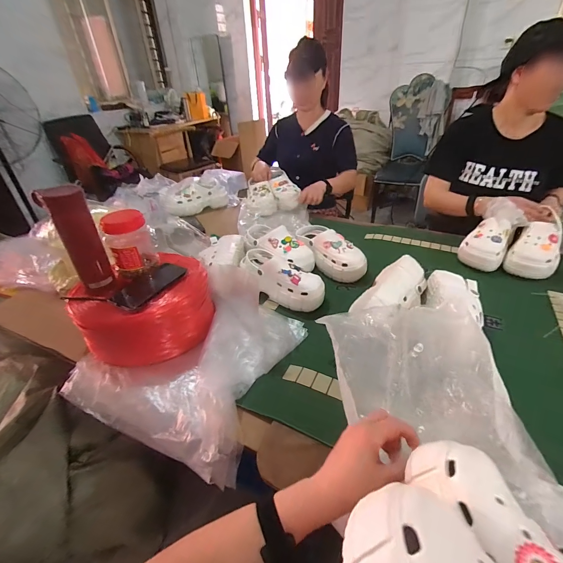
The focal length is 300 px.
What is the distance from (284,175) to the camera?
1412 millimetres

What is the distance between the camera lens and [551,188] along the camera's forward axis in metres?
1.090

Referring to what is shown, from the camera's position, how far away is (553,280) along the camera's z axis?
853 millimetres

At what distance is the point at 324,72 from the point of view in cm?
138.6

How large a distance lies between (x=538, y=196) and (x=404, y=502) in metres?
1.292

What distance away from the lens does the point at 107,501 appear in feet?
3.030

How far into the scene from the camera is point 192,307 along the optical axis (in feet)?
2.142

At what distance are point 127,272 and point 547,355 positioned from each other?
3.043ft

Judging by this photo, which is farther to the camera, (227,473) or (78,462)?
(78,462)

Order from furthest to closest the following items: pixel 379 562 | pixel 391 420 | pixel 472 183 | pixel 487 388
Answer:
pixel 472 183, pixel 487 388, pixel 391 420, pixel 379 562

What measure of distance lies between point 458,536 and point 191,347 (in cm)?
58.9

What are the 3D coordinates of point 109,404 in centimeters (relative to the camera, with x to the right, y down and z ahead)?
(-33.2, 23.8, 58.4)

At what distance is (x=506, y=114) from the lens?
1067mm

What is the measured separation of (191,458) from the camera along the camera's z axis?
0.505 m

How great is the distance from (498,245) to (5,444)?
1465 millimetres

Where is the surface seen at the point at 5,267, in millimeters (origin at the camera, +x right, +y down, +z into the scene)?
(-872, -45, 956)

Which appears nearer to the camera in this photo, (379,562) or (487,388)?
(379,562)

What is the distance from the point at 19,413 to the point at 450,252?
1393 mm

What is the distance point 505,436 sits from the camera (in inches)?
15.29

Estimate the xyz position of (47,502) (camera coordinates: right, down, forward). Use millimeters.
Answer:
(-654, 617, 847)

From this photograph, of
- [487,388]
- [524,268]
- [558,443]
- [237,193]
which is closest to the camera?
[487,388]

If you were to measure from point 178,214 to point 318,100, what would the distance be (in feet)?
2.801

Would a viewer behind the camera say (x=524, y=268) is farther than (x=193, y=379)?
Yes
